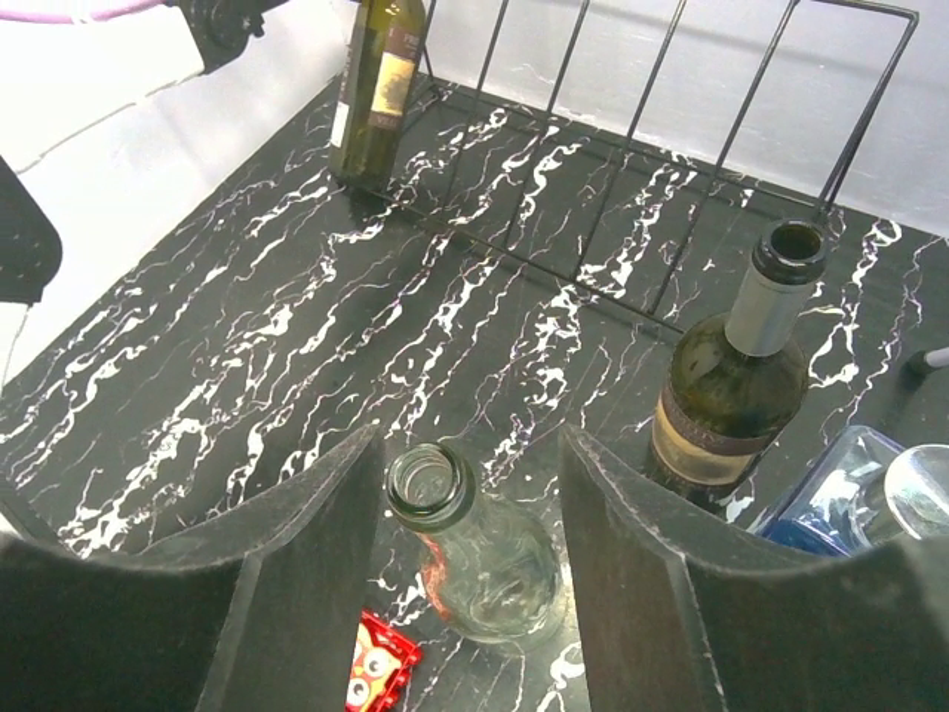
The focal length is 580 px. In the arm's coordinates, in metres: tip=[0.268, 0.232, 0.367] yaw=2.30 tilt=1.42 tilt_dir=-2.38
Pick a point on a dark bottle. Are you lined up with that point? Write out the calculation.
Dark bottle: at (734, 386)
Going straight down, the gripper lands at: (536, 591)
Offset right in the image ≈ 0.113 m
Offset up in the image ≈ 0.086 m
Image right, in the arm's axes = (cos(yaw), sin(yaw)) = (cos(2.30), sin(2.30)) = (-0.666, 0.746)
Image up, in the arm's axes = (-sin(yaw), cos(yaw)) = (-0.746, -0.666)
Move = offset right × image right + offset up × image up = 0.113 × (-0.666, 0.746) + 0.086 × (-0.746, -0.666) = (-0.139, 0.027) m
Goal = tip + move = (0.268, 0.232) + (-0.139, 0.027) = (0.129, 0.259) m
Distance to move = √((-0.139)² + 0.027²) = 0.142 m
Lined up (within 0.02 m)? 0.142 ≥ 0.02, so no
